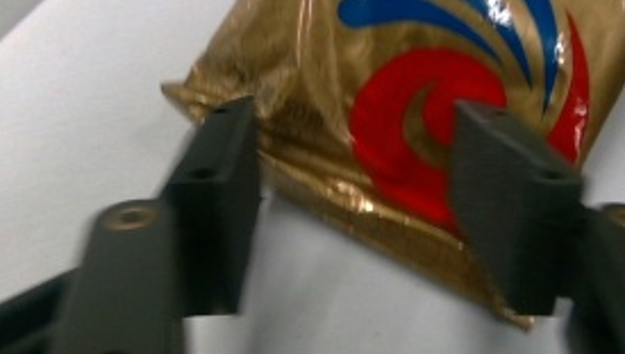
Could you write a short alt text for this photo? A shiny gold packet with red and blue swirls lies on a pale surface between the dark jaws of a gripper.
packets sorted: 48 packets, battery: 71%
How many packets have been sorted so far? So far, 48 packets have been sorted.
How far off is the spot at (492, 119) from whoever took this picture, in mm? Return JSON. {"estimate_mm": 88}
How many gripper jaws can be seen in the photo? Two jaws
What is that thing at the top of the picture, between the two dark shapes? A shiny gold foil packet
I'd like to know the distance between the spot at (394, 325) and the gold foil bag located at (476, 14). Use mm. Return JSON. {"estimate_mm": 67}
Can you tell how far the gold foil bag located at (476, 14) is from the camera, in mm? Return JSON. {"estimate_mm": 97}
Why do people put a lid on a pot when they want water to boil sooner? A lid traps heat and steam, so the water warms up faster.
Estimate the distance from the camera to the spot at (507, 171). Use mm. Return JSON. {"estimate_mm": 77}
